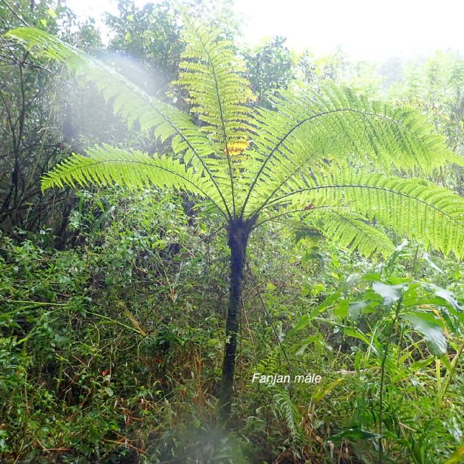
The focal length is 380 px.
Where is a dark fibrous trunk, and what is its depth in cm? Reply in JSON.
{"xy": [234, 309], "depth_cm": 280.4}
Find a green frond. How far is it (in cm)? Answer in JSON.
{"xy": [407, 212], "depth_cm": 275.6}
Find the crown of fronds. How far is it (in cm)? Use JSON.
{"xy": [283, 155], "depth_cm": 305.2}
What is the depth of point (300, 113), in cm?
281.2
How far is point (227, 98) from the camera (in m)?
2.920
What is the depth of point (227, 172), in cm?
310.2
